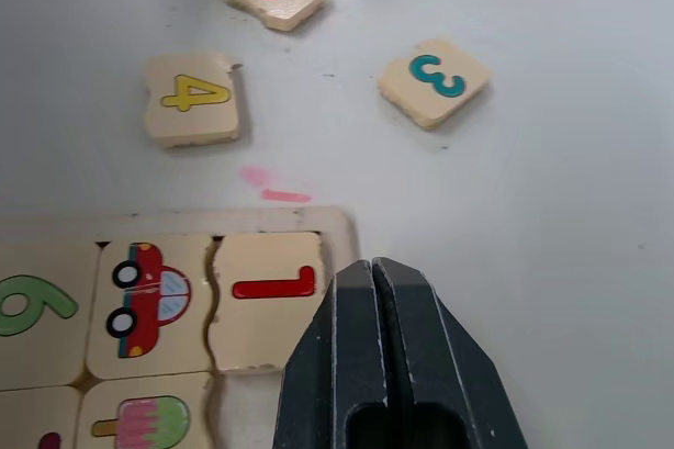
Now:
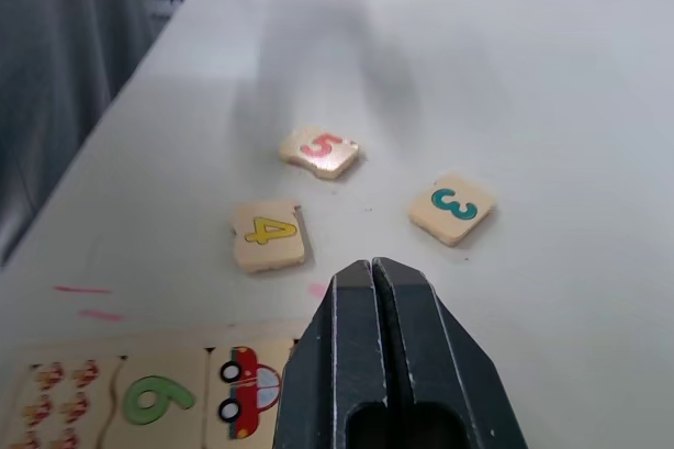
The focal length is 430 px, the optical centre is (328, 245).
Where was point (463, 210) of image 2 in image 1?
[449, 84]
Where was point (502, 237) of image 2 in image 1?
[491, 123]
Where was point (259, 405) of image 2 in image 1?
[161, 317]
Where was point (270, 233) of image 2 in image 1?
[195, 97]
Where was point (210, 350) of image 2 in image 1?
[102, 245]
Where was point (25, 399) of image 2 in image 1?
out of view
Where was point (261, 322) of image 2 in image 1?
[175, 212]
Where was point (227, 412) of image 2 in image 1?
[119, 324]
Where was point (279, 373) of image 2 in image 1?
[190, 280]
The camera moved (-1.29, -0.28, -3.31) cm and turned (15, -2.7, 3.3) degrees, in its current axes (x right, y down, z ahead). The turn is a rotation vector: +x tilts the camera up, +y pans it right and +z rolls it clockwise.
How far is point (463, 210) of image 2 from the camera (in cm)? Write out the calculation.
In image 1: (449, 84)
Lens distortion: small
Corrected for the turn = (449, 84) rotated by (-15, 2.7, -3.3) degrees = (457, 195)
Shift in y = 195 - 210 = -15 px
Pixels from centre = 195 - 245 = -50 px
Depth = (focal length · move down - pixels from centre · move ahead) / shift = (430 · (-0.28) - (-50) · (-3.31)) / (-15) = (-120.4 - 165.5) / (-15) = -285.9 / (-15) = 19.1 cm
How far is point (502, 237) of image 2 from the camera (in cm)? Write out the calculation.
In image 1: (491, 123)
Lens distortion: small
Corrected for the turn = (491, 123) rotated by (-15, 2.7, -3.3) degrees = (503, 228)
Shift in y = 228 - 237 = -9 px, too small to triangulate
Depth ≈ 18.1 cm
